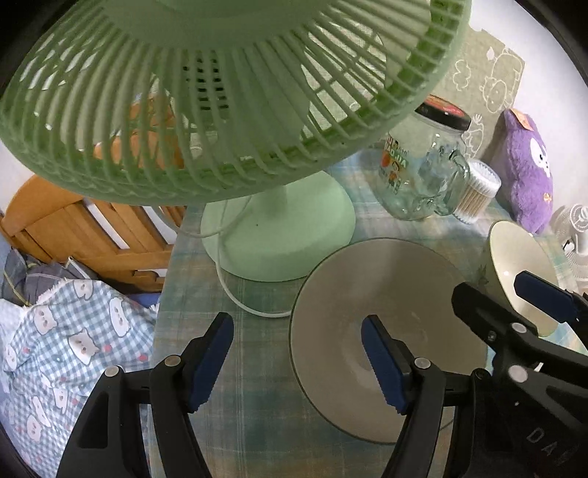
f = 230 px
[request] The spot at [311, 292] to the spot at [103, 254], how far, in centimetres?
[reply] 61.1 cm
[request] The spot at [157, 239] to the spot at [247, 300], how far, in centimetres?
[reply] 35.4 cm
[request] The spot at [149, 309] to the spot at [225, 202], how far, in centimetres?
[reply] 40.6 cm
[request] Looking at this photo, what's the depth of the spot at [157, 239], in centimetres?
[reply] 42.3 cm
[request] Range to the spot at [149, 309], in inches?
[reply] 17.9 in
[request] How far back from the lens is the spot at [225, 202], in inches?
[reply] 9.1 in
